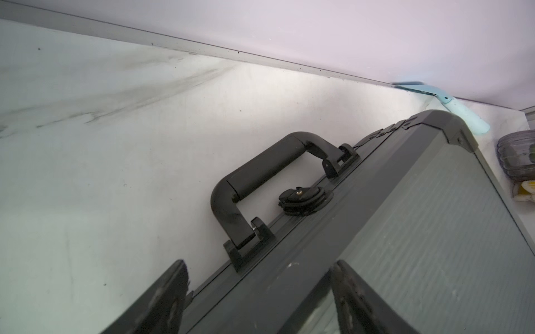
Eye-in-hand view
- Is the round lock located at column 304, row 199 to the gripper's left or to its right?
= right
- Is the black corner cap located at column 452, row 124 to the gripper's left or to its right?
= right
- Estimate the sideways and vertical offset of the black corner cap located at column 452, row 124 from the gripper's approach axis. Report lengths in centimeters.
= 15.8 right and 4.5 up
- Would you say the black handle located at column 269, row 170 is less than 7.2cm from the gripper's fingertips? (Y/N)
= N
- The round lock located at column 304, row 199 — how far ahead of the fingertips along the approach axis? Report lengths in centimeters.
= 5.7
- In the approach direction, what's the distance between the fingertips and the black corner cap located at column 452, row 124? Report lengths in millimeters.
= 92
